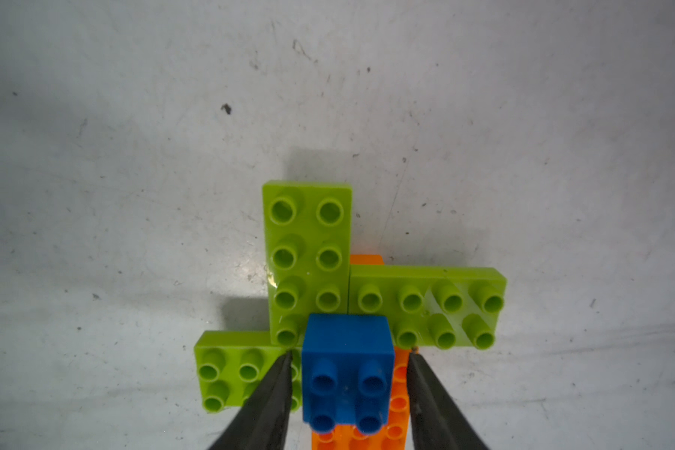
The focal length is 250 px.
What is the Euclidean distance from the gripper fingertips to the pinwheel located at (307, 249)?
0.046 meters
